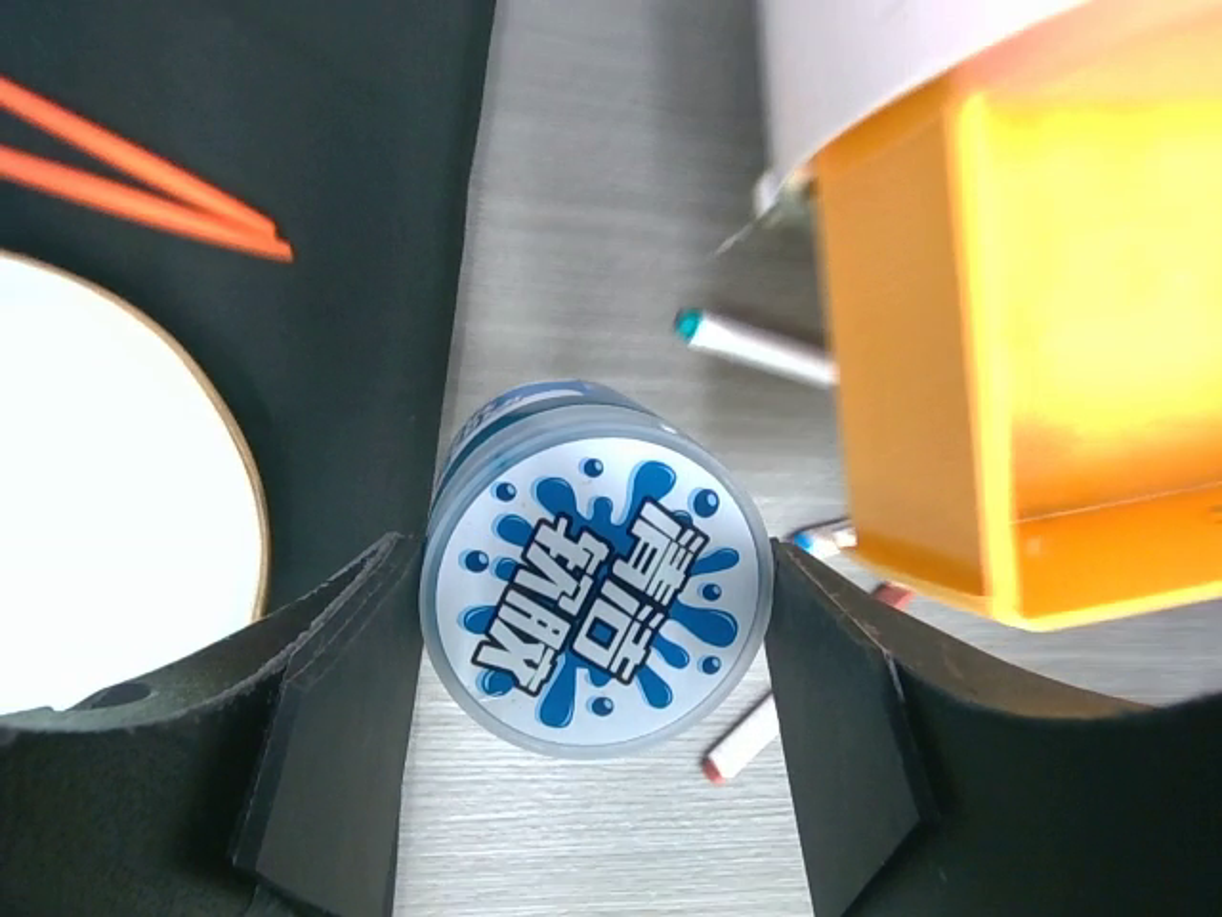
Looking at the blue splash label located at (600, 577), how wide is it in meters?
0.058 m

